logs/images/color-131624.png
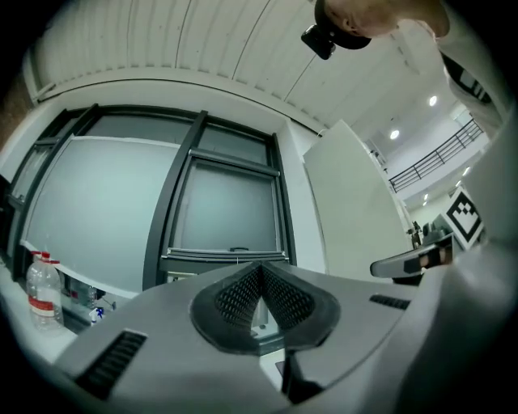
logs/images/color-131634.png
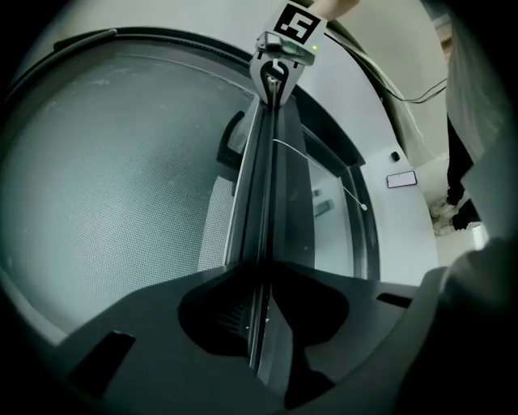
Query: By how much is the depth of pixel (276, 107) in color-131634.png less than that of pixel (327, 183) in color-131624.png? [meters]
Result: 0.49
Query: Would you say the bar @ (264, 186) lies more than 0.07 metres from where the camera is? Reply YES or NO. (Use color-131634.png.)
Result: YES.
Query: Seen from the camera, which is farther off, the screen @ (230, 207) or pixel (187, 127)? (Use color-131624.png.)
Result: pixel (187, 127)
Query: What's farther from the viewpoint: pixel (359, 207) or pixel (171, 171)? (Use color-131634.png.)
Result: pixel (359, 207)
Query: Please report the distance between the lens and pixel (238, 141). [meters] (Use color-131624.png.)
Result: 1.38
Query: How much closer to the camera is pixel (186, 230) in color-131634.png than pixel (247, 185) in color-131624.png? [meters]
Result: 0.93
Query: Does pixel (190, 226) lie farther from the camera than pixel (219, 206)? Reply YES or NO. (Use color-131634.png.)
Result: NO.
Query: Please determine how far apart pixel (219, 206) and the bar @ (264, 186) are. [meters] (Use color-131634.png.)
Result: 0.09
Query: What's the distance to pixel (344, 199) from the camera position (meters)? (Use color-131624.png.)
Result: 0.57
